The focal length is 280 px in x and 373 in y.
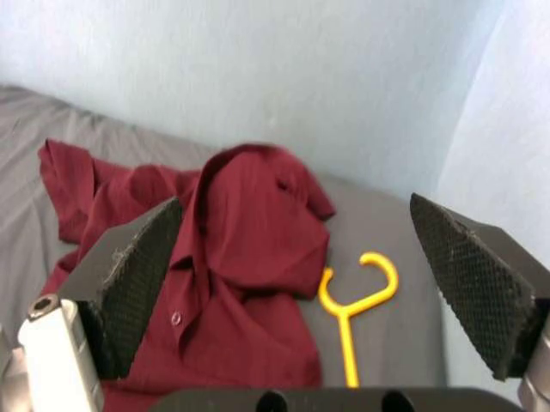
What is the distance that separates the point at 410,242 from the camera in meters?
0.453

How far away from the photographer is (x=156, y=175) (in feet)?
1.500

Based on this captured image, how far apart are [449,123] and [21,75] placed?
1114mm

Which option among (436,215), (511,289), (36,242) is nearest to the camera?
(511,289)

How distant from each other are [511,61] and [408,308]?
261 mm

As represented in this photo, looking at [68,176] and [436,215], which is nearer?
[436,215]

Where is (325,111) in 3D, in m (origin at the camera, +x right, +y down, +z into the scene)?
(0.101, -0.139, 0.535)

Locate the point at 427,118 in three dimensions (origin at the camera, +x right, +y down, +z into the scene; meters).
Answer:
(0.262, -0.113, 0.468)

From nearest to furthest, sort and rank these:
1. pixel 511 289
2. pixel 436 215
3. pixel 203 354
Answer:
pixel 511 289 < pixel 436 215 < pixel 203 354

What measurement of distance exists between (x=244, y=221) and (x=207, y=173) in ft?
0.307

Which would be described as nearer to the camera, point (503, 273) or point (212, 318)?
point (503, 273)

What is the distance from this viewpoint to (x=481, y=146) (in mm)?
367

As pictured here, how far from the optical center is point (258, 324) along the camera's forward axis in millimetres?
359

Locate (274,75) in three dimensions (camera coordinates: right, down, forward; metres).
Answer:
(0.004, -0.194, 0.547)

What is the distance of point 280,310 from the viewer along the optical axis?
36.5cm

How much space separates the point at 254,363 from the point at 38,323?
0.951ft

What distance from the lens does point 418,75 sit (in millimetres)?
448

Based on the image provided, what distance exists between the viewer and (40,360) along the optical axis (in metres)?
0.061

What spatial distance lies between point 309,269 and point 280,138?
278mm

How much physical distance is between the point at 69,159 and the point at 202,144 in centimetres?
27.4

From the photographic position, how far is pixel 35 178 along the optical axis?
56.0cm

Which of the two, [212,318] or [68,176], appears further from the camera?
[68,176]

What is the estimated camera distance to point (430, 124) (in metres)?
0.471
